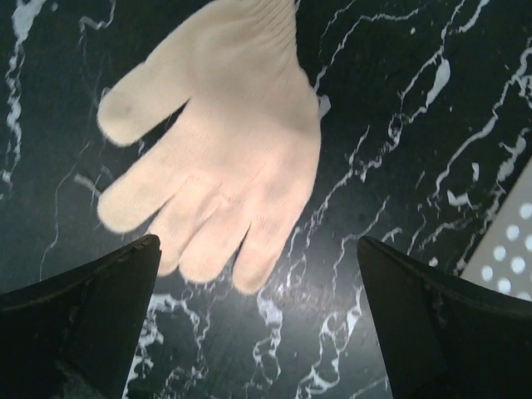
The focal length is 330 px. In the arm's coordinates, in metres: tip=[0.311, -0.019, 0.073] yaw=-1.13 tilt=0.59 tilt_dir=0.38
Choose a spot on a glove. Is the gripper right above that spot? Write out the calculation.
Glove: at (228, 178)
Going straight down, the gripper lands at: (255, 205)
Error right in the picture: about -0.017 m
Error up in the picture: about 0.017 m
Picture right, in the arm's axes = (cos(yaw), sin(yaw)) = (cos(-1.13), sin(-1.13)) = (0.427, -0.904)
Picture up, in the arm's axes = (-sin(yaw), cos(yaw)) = (0.904, 0.427)
Move = error right * picture right + error up * picture up = -0.017 * (0.427, -0.904) + 0.017 * (0.904, 0.427) = (0.008, 0.023) m
Goal = tip + move = (0.311, -0.019) + (0.008, 0.023) = (0.319, 0.004) m
Distance to move = sqrt(0.008^2 + 0.023^2) = 0.024 m
Lined up (within 0.02 m)? 0.024 >= 0.02, so no
